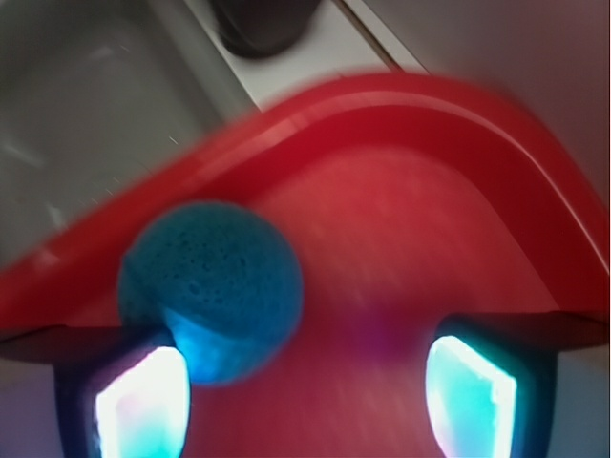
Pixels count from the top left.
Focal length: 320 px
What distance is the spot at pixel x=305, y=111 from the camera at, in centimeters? ~9.2 centimeters.
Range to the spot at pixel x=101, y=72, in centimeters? ~16.8 centimeters.
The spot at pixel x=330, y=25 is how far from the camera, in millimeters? ~117 millimeters.
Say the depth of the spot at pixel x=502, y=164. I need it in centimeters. ~8.9 centimeters.
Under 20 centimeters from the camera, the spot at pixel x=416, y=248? Yep.
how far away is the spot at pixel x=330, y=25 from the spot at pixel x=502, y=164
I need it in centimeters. ~8.1 centimeters.
